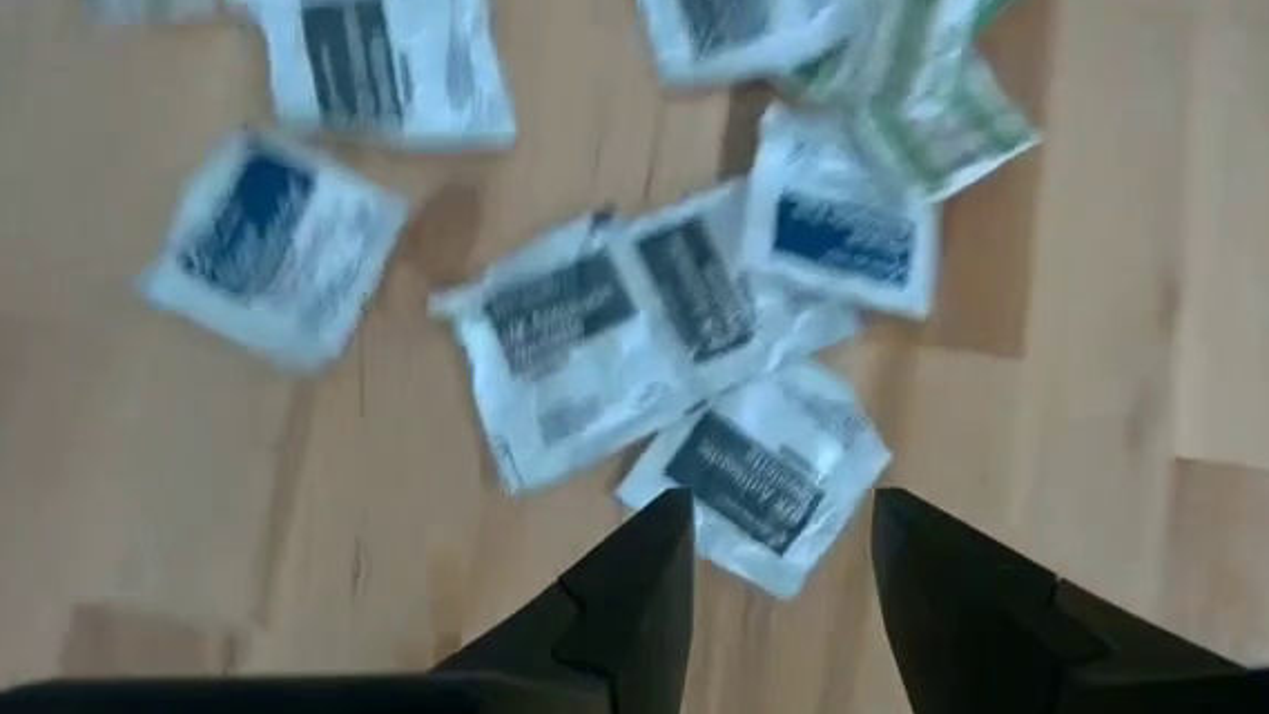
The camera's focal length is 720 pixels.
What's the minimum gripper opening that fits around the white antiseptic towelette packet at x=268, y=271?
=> 51 millimeters
